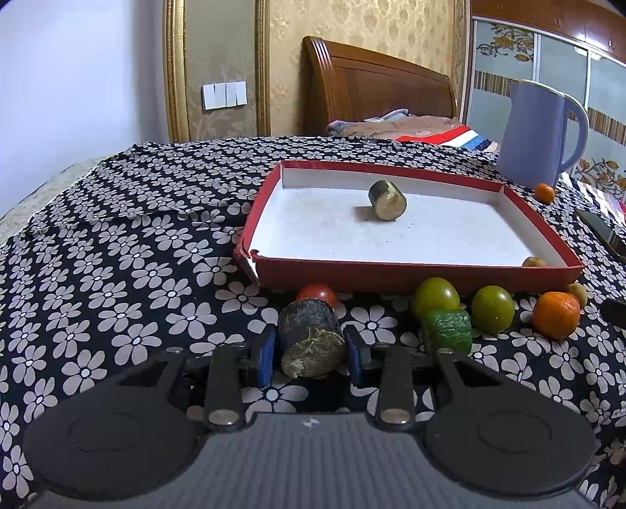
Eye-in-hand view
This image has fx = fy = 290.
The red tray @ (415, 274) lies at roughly 19 centimeters from the camera.
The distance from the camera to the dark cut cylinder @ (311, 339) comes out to 13 centimeters.
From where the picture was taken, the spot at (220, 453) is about 5 centimeters away.
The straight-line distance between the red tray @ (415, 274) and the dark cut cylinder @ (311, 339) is 10 centimeters.
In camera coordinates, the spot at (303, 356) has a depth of 13 centimeters.
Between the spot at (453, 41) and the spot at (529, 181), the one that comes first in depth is the spot at (529, 181).
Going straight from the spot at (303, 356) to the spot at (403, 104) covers 187 centimeters.
